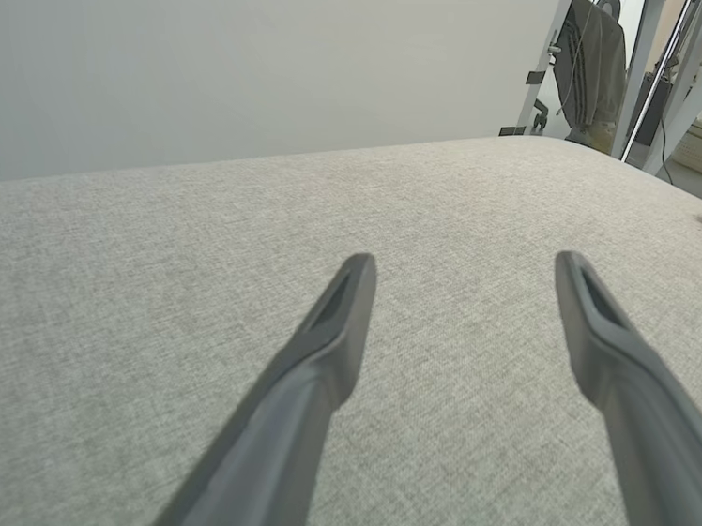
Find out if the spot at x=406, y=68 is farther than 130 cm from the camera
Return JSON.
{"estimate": false}
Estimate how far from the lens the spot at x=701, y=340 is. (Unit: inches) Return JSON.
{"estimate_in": 8.0}
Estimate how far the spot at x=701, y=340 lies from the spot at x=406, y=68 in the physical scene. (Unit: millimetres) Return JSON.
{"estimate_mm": 476}
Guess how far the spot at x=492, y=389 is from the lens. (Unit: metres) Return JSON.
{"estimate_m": 0.157}
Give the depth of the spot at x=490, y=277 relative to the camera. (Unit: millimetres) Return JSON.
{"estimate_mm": 218}
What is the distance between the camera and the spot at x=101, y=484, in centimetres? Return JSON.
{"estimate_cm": 11.9}
